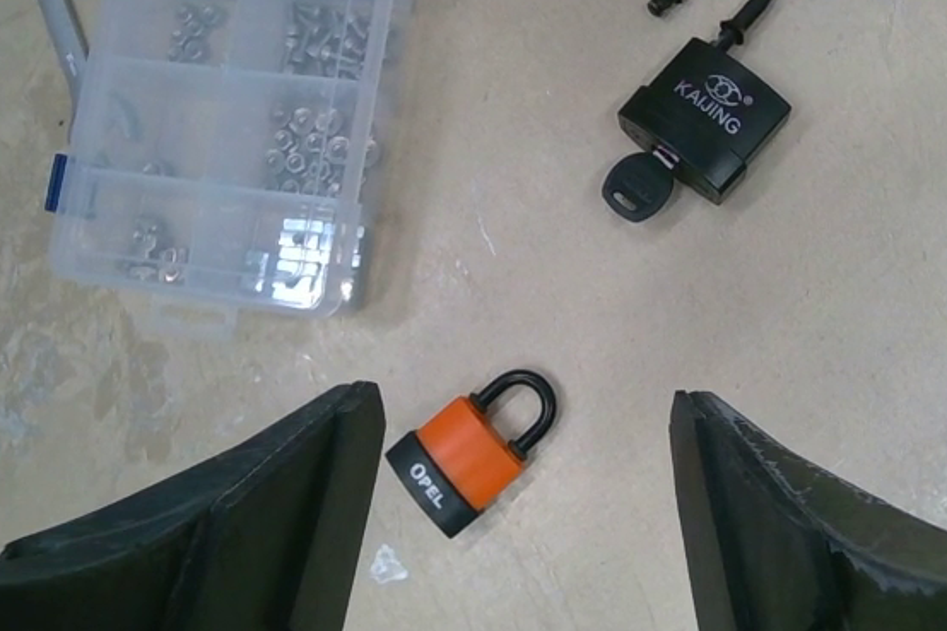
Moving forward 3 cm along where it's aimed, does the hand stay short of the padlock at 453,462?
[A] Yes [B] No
A
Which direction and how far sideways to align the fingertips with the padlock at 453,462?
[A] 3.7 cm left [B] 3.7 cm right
A
